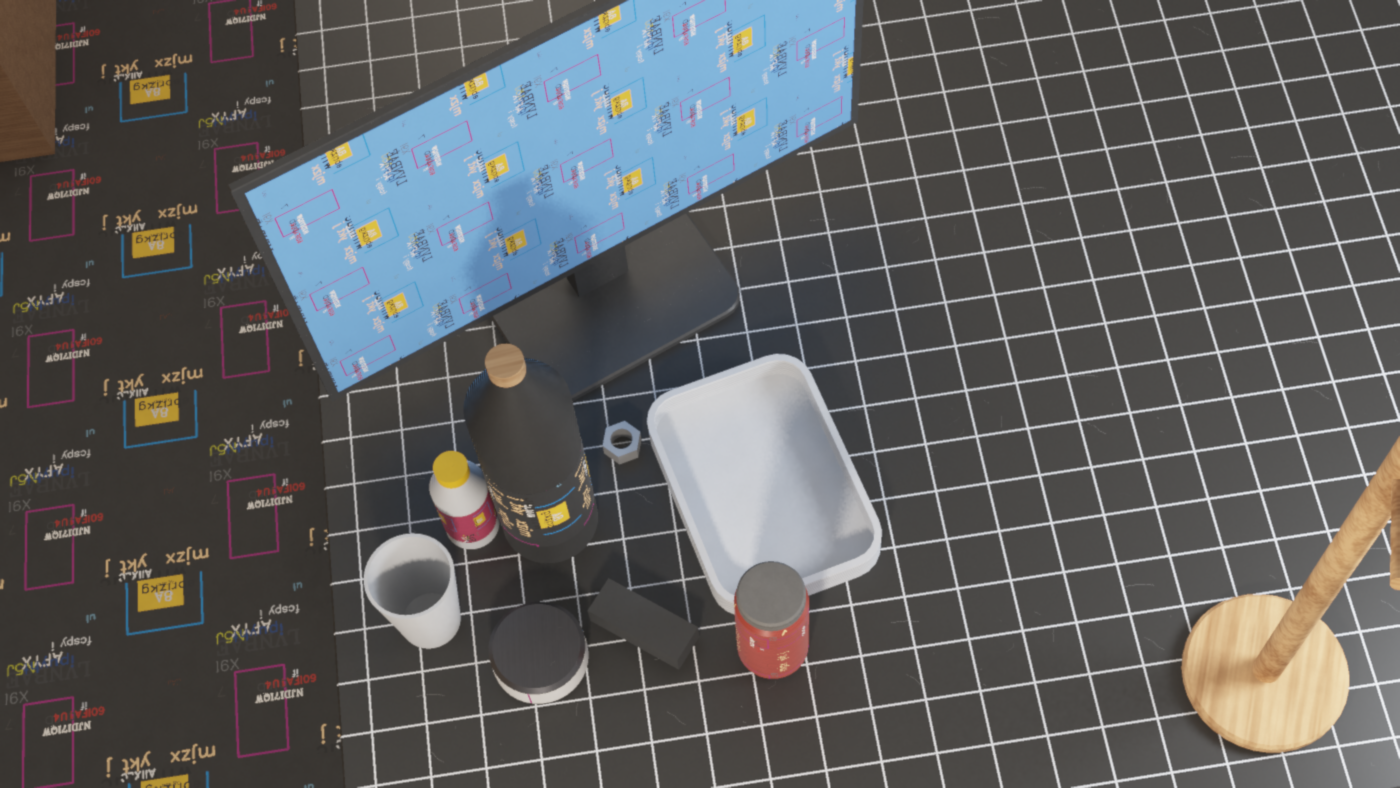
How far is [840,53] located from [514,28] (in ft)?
1.416

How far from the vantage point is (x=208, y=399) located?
2.809 m

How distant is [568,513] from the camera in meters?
1.673

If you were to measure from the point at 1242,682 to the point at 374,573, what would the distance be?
29.51 inches

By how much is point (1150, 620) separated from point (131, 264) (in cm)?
179.3

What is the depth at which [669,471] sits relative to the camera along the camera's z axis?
5.752ft

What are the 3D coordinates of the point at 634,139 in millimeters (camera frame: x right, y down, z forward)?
(-57, -221, 1676)

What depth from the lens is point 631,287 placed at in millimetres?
1865

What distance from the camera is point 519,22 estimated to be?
2027mm

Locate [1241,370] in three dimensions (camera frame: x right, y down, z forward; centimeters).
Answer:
(50.6, -2.2, 180.7)

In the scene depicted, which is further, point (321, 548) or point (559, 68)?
point (321, 548)

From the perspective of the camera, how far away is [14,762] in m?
2.575

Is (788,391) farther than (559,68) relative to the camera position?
Yes

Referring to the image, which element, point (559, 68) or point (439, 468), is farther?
point (439, 468)

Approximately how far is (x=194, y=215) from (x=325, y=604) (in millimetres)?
686

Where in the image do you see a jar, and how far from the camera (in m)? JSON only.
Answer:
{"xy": [772, 619], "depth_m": 1.576}

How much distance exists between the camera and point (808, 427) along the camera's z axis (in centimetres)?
179.7

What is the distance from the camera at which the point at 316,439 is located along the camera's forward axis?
2772 millimetres
